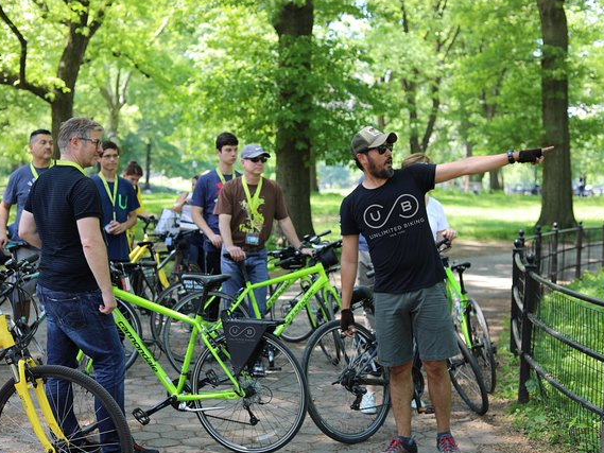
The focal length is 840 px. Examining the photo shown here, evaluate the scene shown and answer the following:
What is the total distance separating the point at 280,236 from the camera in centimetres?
1751

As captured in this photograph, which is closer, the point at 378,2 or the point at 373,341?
the point at 373,341

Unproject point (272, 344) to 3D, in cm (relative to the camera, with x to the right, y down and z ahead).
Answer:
(-19, 75, 539)

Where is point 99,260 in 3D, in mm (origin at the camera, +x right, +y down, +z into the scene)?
(-1161, 194, 4818)

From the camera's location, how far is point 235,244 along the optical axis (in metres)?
7.62

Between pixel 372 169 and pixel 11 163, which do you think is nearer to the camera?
pixel 372 169

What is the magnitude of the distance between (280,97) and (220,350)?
11063 mm

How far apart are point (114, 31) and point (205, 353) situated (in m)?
18.4

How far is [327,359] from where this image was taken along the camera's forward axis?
5969 mm

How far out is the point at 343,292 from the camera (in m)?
5.56

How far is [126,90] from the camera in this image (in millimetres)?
46415

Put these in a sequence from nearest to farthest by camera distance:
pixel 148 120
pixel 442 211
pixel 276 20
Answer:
1. pixel 442 211
2. pixel 276 20
3. pixel 148 120

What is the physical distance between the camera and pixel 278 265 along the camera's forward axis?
7536 mm

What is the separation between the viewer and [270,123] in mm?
16093

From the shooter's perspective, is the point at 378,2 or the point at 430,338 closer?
the point at 430,338

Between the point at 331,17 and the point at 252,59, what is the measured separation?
203cm

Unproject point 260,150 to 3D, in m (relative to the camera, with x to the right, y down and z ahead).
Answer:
(-0.36, -0.66, 7.29)

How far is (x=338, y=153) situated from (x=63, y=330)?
11882mm

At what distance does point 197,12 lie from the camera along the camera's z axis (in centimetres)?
1890

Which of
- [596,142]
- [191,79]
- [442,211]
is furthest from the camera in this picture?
[596,142]

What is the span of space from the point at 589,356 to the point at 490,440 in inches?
37.6

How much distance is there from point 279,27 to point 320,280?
10589mm

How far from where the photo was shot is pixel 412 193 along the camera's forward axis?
5129 millimetres
